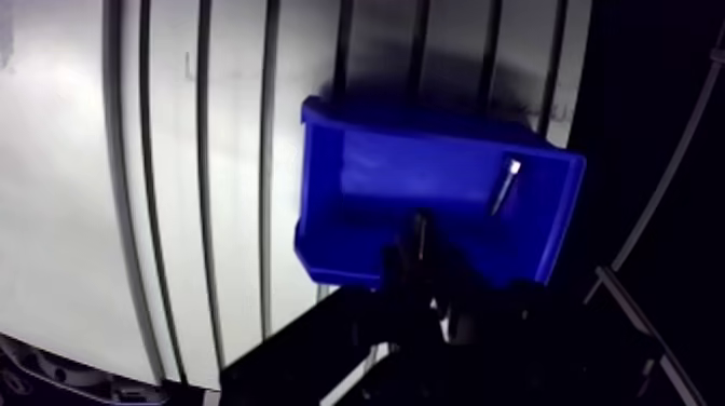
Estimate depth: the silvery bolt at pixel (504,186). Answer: 0.284 m
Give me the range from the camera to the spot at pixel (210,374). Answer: 0.401 m
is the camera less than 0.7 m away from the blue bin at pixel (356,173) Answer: Yep
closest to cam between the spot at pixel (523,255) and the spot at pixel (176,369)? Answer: The spot at pixel (523,255)
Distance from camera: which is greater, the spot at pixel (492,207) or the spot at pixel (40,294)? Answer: The spot at pixel (40,294)
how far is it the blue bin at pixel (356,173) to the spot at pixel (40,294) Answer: 0.373 m
